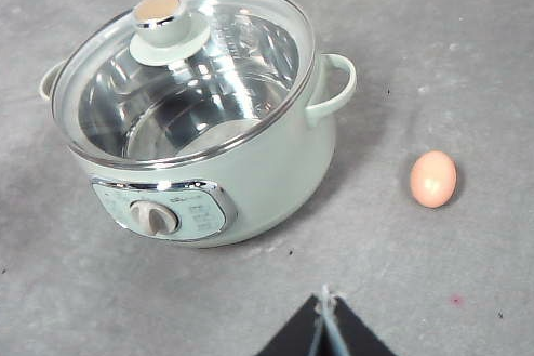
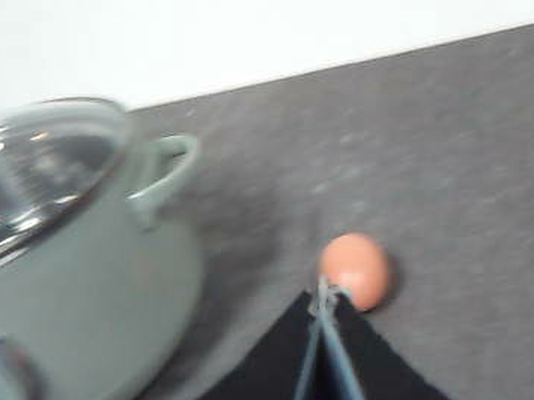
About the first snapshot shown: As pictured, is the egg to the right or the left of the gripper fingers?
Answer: right
